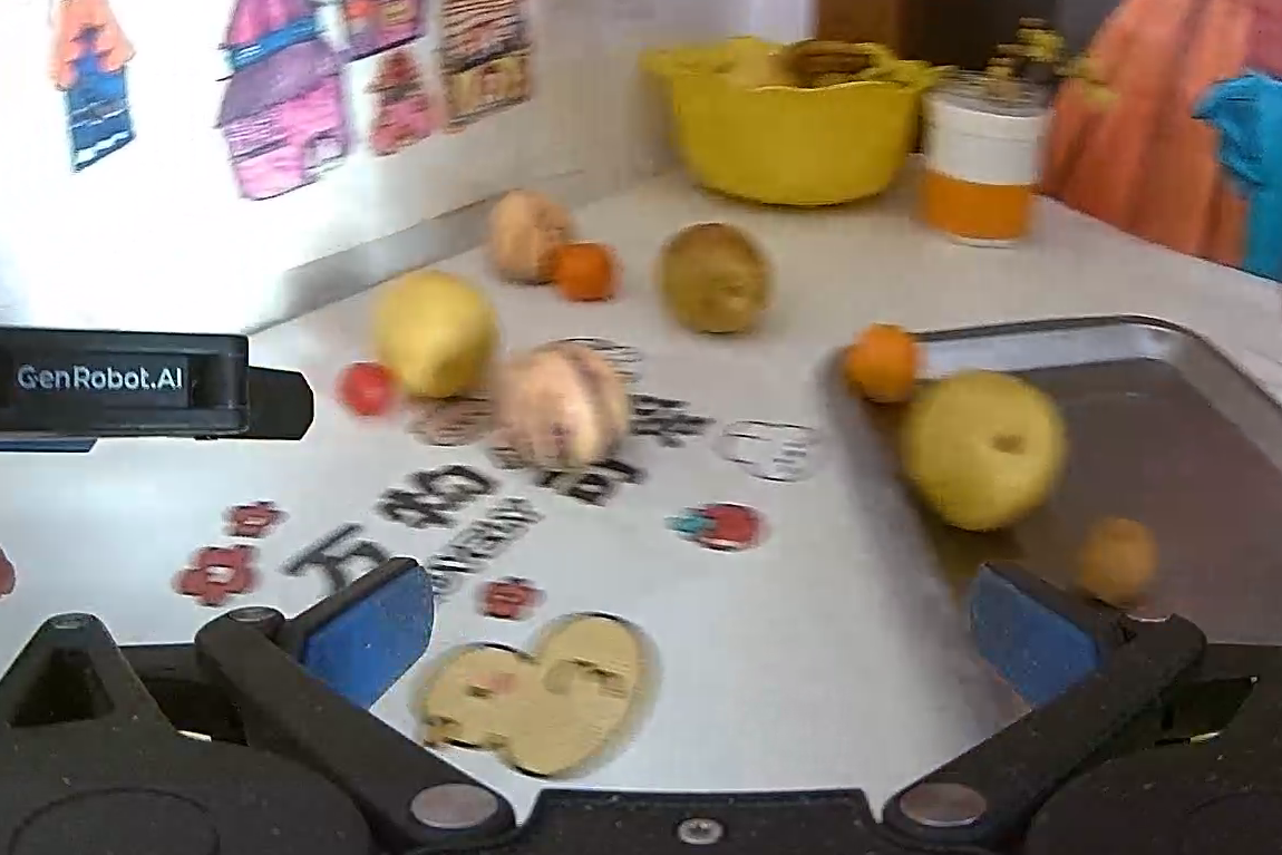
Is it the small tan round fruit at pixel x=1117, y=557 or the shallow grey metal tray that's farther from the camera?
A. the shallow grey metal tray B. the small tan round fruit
A
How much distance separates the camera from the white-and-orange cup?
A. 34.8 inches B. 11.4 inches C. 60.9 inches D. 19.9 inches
D
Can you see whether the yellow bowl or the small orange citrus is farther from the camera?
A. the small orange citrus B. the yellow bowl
B
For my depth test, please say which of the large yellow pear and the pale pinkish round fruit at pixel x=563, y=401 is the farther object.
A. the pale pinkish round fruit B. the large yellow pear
A
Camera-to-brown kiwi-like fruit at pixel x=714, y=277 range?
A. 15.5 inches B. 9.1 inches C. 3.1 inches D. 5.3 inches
A
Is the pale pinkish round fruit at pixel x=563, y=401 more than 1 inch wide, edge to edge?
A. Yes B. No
A
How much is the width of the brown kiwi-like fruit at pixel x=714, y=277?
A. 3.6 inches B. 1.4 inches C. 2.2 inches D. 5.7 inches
C
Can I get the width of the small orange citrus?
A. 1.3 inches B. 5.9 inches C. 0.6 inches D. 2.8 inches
A
